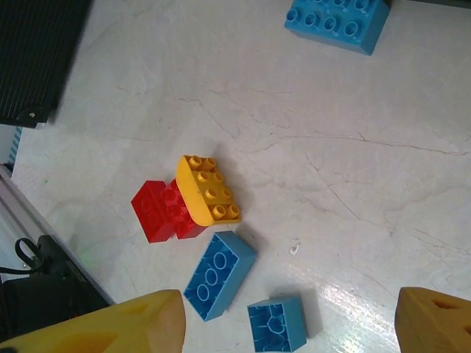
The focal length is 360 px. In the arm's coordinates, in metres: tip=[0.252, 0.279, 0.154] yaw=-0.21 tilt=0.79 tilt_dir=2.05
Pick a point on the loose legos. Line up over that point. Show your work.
Loose legos: at (218, 273)
Going straight down, the gripper lands at: (419, 256)
Gap right in the picture ~ -0.145 m
Gap up in the picture ~ -0.018 m
Picture right, in the arm's axes = (cos(yaw), sin(yaw)) = (cos(-0.21), sin(-0.21)) = (0.978, -0.208)
Picture up, in the arm's axes = (-sin(yaw), cos(yaw)) = (0.208, 0.978)
Move = gap right * picture right + gap up * picture up = -0.145 * (0.978, -0.208) + (-0.018) * (0.208, 0.978) = (-0.146, 0.013) m
Goal = tip + move = (0.252, 0.279) + (-0.146, 0.013) = (0.106, 0.292) m
Distance to move = sqrt((-0.146)**2 + 0.013**2) = 0.147 m
Already lined up (within 0.02 m)? 0.147 >= 0.02, so no
